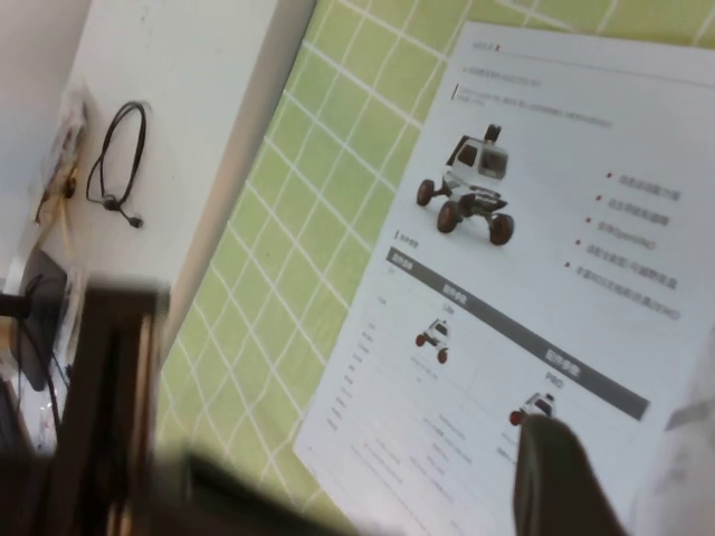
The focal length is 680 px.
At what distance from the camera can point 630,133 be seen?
0.980ft

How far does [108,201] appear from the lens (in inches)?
31.07

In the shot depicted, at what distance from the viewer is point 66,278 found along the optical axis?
2.837 feet

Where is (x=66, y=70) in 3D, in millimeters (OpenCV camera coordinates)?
(-457, -335, 1079)

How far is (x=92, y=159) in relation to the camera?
0.88 meters

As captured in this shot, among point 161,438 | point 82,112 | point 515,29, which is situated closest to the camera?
point 515,29

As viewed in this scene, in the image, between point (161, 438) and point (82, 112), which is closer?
point (161, 438)

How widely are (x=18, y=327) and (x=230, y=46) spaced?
563 millimetres

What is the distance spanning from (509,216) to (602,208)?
5.2cm

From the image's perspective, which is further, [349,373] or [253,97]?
[253,97]

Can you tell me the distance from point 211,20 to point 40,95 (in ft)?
1.76

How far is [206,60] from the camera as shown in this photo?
0.67m

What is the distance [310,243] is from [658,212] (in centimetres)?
25.5

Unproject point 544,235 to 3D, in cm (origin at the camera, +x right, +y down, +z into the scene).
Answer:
(9.0, -2.3, 32.4)

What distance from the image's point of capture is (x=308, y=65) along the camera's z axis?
527mm

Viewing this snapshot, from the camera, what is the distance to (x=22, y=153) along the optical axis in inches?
43.57

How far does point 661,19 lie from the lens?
1.002 ft

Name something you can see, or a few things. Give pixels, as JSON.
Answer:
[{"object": "black cord", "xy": [113, 155]}]
